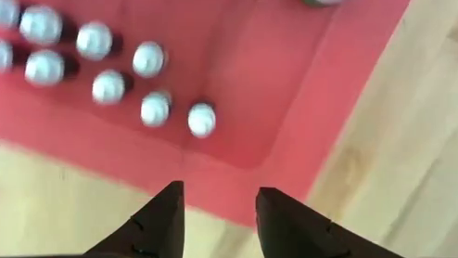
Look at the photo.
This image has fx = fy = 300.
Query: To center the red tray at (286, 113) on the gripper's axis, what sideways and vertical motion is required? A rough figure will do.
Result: The move is 6 cm right and 0 cm up.
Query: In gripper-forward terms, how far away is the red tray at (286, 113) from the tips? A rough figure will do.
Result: 12 cm or so.
